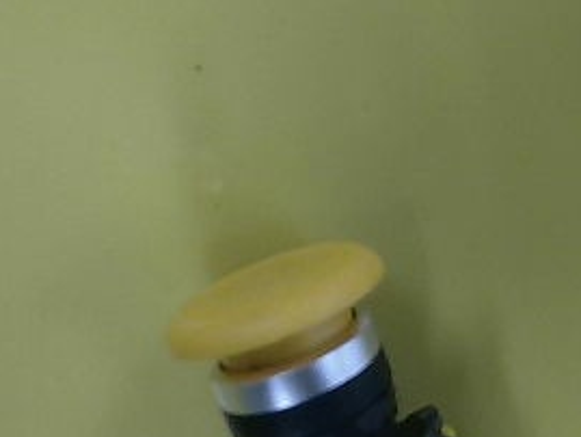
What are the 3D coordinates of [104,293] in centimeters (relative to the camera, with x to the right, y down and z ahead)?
(-3.4, 1.3, 18.7)

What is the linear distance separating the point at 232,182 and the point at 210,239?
0.036 ft

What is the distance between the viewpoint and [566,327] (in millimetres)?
194

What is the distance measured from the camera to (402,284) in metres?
0.19

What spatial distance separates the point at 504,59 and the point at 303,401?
0.08m

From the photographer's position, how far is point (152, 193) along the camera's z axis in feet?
0.61

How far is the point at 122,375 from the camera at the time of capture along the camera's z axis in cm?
18.9

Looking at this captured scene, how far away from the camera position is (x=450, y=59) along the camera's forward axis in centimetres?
18.8

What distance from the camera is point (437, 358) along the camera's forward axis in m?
0.19

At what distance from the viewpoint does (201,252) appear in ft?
0.62

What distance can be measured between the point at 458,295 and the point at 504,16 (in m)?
0.05

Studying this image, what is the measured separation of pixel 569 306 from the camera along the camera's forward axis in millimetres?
194

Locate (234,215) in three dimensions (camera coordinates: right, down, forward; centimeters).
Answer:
(-1.0, -0.1, 18.8)

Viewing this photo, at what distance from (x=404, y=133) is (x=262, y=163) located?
0.03 m

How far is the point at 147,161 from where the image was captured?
7.31 inches

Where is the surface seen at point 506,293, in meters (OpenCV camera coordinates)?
(0.042, 0.014, 0.193)

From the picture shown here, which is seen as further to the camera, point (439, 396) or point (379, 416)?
point (439, 396)

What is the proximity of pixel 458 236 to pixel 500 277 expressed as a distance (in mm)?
11

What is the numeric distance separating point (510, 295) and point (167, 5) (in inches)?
3.35

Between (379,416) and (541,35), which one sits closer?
(379,416)
